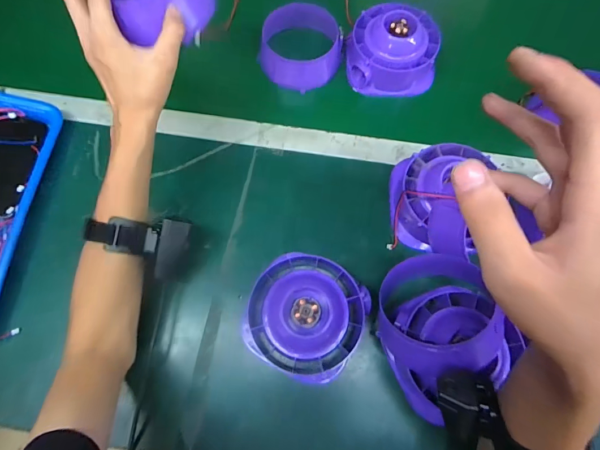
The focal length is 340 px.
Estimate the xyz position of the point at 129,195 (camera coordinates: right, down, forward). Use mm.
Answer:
(-179, -31, 358)

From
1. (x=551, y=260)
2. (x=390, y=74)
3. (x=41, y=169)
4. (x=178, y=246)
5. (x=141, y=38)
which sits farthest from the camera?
(x=390, y=74)

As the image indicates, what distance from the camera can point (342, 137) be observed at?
1.622 feet

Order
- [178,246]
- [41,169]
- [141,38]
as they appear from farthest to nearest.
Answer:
[41,169] → [178,246] → [141,38]

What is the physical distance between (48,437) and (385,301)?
12.62 inches

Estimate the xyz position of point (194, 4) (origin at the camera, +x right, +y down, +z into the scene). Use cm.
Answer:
(-11.1, -23.3, 36.0)

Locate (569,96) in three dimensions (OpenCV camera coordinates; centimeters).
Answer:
(11.5, -5.5, 14.5)

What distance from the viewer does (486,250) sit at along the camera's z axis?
0.164m

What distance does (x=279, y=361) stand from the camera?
14.35 inches

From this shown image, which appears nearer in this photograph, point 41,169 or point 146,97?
point 146,97

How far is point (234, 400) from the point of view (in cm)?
39.2

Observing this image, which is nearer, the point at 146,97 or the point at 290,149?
the point at 146,97

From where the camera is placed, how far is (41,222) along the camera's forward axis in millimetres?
451

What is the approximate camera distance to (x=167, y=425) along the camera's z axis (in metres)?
0.384

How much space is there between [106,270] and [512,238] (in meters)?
0.348

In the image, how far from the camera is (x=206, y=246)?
446mm

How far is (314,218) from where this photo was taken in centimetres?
47.1

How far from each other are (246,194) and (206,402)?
25.9 centimetres

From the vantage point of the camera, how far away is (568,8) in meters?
0.748

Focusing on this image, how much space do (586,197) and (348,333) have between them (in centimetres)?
27.1

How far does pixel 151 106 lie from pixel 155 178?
0.147 meters

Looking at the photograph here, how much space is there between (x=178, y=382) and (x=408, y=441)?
0.272 metres

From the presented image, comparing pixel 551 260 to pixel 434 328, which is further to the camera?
pixel 434 328
